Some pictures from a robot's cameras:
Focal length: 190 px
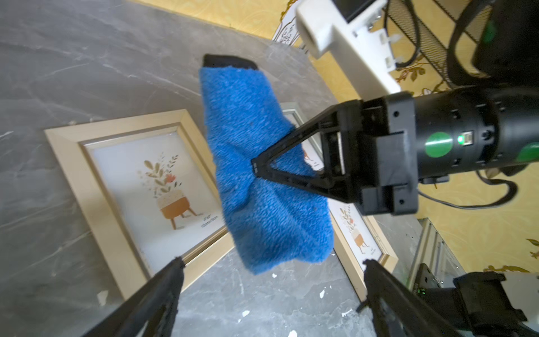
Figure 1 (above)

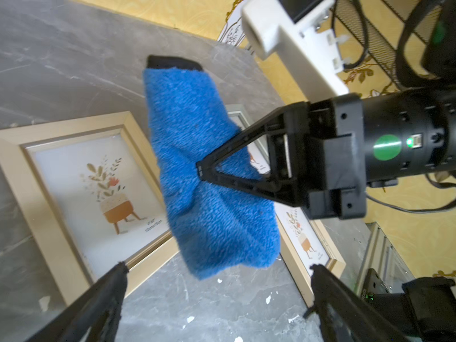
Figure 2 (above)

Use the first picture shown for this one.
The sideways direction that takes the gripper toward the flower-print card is left.
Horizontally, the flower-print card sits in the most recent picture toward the left.
